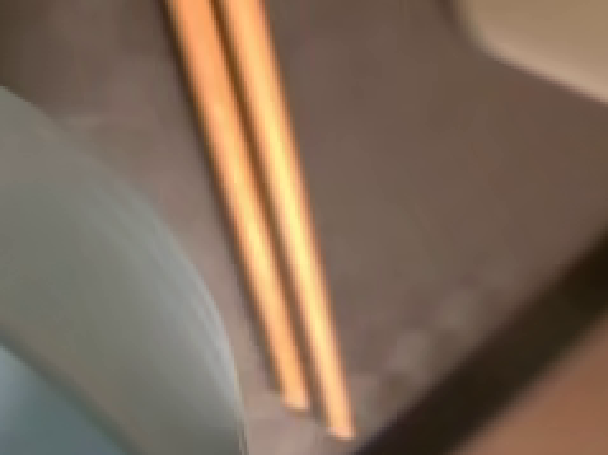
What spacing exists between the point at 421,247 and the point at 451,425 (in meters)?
0.057

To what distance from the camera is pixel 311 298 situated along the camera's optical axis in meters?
0.185

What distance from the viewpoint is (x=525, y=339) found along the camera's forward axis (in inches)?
9.08

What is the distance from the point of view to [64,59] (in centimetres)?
14.1

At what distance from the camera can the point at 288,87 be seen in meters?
0.166

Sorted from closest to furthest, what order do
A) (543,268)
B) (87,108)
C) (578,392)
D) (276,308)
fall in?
1. (87,108)
2. (276,308)
3. (543,268)
4. (578,392)

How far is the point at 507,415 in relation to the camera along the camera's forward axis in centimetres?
23.8

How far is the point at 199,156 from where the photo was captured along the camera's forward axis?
0.161 metres

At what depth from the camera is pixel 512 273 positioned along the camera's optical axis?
21.9 centimetres

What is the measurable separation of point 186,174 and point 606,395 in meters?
0.165

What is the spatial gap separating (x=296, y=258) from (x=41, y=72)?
0.222ft

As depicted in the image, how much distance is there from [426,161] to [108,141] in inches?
2.99

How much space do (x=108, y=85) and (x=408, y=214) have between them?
0.258 ft

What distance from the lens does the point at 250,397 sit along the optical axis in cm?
18.6

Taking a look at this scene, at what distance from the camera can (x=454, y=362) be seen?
0.716 ft

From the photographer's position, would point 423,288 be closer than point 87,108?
No

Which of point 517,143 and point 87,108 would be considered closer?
point 87,108

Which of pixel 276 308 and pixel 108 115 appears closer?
pixel 108 115

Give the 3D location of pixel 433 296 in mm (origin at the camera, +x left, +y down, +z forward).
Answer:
(-31, 17, 207)

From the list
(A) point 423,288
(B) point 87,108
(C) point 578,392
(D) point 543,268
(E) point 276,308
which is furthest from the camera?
(C) point 578,392

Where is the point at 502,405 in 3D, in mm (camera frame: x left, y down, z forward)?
(-55, 50, 235)

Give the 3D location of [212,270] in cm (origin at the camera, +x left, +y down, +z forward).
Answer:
(1.9, 0.9, 17.1)

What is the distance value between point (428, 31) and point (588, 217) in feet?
0.260
